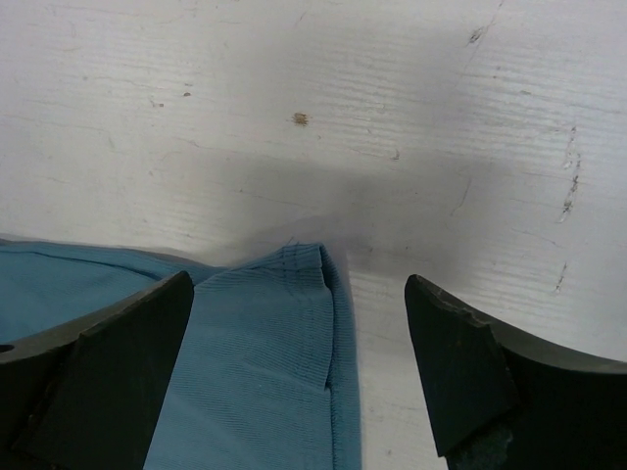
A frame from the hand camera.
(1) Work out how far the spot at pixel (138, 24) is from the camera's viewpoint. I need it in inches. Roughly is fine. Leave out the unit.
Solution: 7
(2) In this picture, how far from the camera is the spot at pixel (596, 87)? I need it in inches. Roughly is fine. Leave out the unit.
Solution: 5
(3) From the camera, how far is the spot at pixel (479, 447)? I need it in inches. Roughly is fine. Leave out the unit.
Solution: 3
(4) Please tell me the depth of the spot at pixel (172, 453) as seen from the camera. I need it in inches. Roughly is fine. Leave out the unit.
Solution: 10
